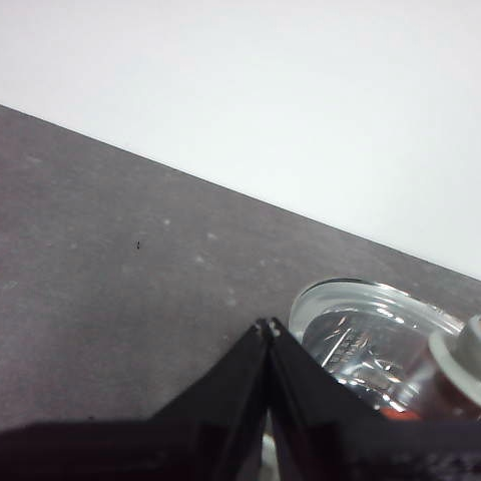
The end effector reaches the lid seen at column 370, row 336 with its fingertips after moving 4 in right, 6 in down and 9 in forward.
